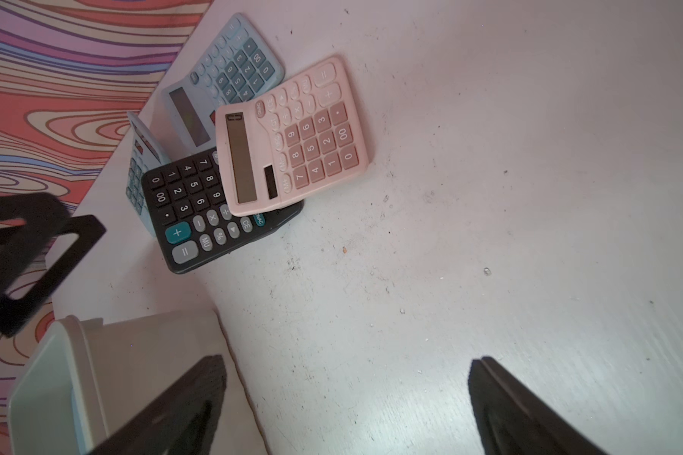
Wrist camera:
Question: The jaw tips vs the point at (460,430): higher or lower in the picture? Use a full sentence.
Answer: In the picture, the jaw tips appear higher than the point at (460,430).

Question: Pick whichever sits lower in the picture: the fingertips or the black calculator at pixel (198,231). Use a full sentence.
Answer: In the picture, the fingertips appear lower than the black calculator at pixel (198,231).

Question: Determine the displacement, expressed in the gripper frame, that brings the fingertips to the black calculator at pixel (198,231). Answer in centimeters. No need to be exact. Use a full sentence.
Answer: In gripper coordinates, the offset from the fingertips to the black calculator at pixel (198,231) is 17cm to the left, 4cm down and 18cm forward.

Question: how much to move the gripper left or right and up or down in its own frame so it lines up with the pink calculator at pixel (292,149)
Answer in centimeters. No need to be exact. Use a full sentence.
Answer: To center the pink calculator at pixel (292,149) on the tool axis, the gripper moves 6cm to the left and 4cm up.

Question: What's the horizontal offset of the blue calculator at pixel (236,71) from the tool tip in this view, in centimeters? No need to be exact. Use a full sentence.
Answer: The side-to-side move that centers the gripper on the blue calculator at pixel (236,71) is 15cm to the left.

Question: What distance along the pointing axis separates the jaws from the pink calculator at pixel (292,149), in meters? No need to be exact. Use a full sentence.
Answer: Measured along the approach axis, the fingertips are short of the pink calculator at pixel (292,149) by 0.20m.

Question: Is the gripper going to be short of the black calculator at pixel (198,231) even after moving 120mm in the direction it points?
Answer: yes

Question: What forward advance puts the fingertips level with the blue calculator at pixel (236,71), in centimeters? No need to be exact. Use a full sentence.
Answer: Counting only the direction the gripper points, the blue calculator at pixel (236,71) is ahead of the jaw tips by 30cm.

